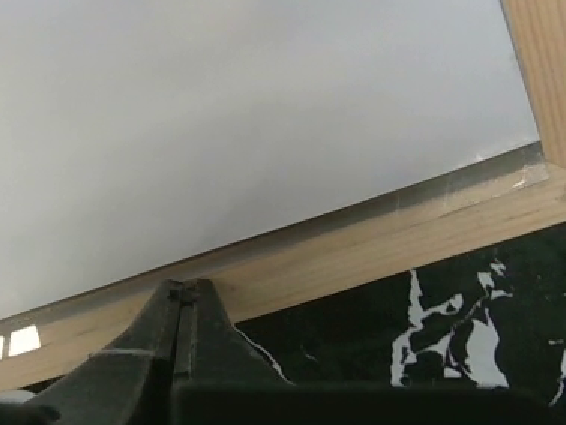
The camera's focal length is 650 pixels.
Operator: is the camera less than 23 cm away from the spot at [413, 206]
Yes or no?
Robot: yes
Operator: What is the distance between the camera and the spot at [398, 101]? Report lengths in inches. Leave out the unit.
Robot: 5.9
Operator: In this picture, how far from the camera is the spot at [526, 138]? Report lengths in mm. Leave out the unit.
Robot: 152
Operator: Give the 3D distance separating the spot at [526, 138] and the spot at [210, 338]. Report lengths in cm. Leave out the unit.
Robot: 9.0
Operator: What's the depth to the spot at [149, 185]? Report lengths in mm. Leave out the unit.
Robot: 155
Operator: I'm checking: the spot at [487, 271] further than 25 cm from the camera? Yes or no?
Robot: no
